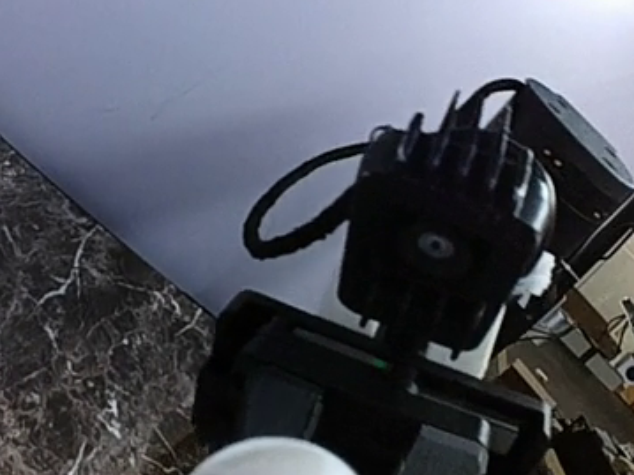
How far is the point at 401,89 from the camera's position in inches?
28.76

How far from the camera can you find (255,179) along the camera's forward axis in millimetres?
777

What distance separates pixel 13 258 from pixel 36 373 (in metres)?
0.14

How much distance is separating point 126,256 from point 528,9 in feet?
1.93

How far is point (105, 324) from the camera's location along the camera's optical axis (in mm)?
597

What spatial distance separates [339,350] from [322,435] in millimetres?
25

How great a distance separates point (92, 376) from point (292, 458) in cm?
52.3

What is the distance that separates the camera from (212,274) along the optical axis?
82.7 centimetres

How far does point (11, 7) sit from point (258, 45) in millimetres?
343

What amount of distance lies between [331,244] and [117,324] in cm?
31.1

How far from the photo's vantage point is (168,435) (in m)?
0.55

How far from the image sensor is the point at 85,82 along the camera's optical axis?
2.406 feet

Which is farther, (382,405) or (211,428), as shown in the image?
(211,428)

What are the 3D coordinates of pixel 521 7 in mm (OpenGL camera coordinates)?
(260, 280, -690)

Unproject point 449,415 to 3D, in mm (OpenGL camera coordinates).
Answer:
(36, -48, -158)

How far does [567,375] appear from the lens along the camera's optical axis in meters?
3.98

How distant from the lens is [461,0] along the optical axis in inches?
27.17

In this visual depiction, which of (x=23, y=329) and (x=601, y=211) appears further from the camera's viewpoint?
(x=23, y=329)

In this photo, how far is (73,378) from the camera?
1.664 ft

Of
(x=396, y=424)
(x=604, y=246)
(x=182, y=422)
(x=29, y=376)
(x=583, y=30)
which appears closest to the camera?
(x=396, y=424)

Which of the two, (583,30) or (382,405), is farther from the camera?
(583,30)

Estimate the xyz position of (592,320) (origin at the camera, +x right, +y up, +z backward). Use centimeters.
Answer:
(41.3, -12.8, -84.3)

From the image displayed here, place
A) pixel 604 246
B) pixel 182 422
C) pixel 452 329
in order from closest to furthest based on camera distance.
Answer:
1. pixel 452 329
2. pixel 182 422
3. pixel 604 246
